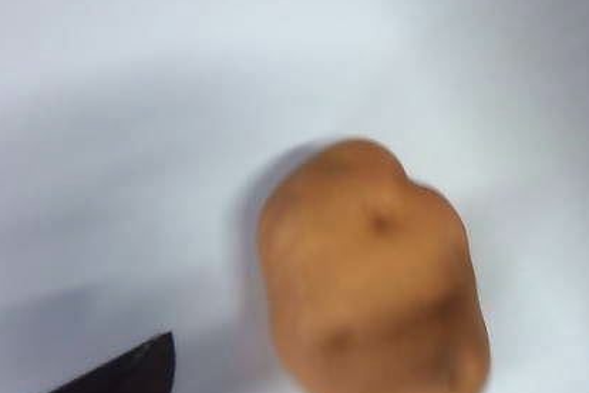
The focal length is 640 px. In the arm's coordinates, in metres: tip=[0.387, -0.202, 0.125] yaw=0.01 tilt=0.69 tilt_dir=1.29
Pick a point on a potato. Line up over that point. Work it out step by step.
Potato: pixel (372, 285)
Going straight down, the gripper lands at: (353, 369)
Gap right in the image ≈ 0.004 m
Gap up in the image ≈ 0.022 m
Image right, in the arm's axes = (cos(yaw), sin(yaw)) = (cos(0.01), sin(0.01)) = (1.000, 0.010)
Image up, in the arm's axes = (-sin(yaw), cos(yaw)) = (-0.010, 1.000)
Move = gap right * image right + gap up * image up = 0.004 * (1.000, 0.010) + 0.022 * (-0.010, 1.000) = (0.004, 0.022) m
Goal = tip + move = (0.387, -0.202) + (0.004, 0.022) = (0.391, -0.180) m
Length of the move = sqrt(0.004^2 + 0.022^2) = 0.022 m
Lined up before moving (within 0.02 m)? 0.022 >= 0.02, so no
